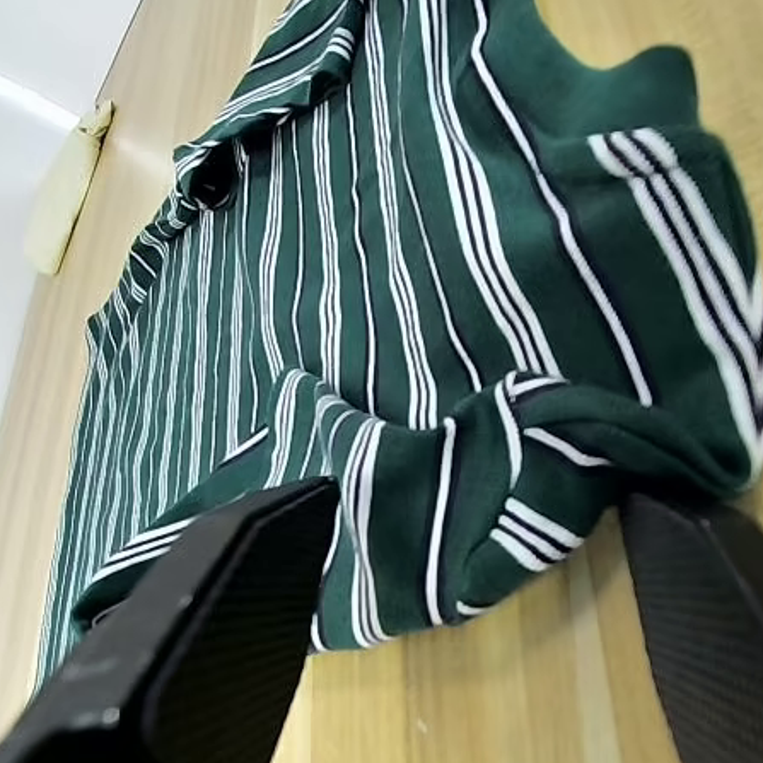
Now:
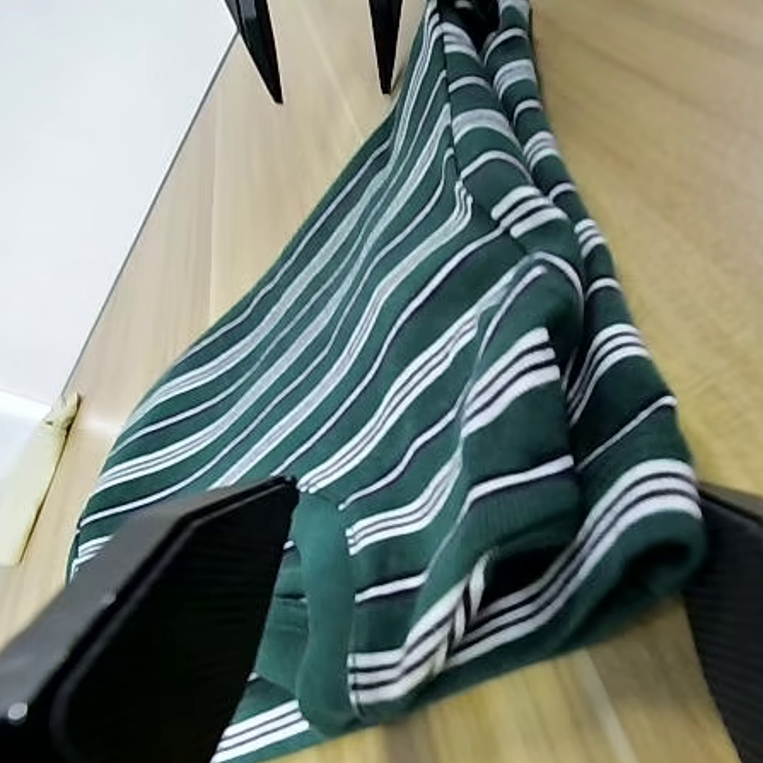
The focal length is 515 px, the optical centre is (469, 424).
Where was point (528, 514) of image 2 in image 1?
moved
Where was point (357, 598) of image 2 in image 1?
moved
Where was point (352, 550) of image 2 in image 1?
moved
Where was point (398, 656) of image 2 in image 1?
moved
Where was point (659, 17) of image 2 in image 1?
out of view
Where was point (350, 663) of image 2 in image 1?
moved
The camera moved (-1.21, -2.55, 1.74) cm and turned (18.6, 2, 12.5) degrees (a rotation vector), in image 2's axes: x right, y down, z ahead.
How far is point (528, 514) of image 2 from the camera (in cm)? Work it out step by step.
In image 1: it moved, so can't triangulate
Estimated depth ~ 9.1 cm
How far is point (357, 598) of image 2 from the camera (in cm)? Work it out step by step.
In image 1: it moved, so can't triangulate
Estimated depth ~ 12.9 cm
